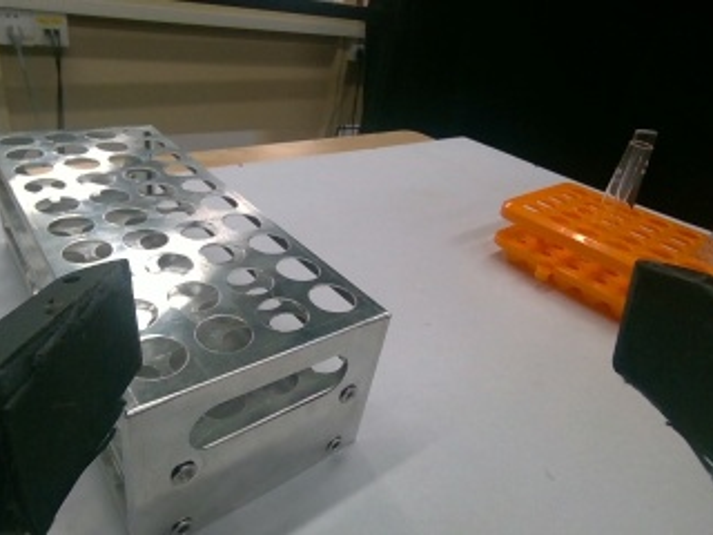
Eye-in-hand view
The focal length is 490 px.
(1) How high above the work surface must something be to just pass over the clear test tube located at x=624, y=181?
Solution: It reaches 11.4 centimeters.
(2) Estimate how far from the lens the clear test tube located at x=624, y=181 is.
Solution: Estimated at 37.9 centimeters.
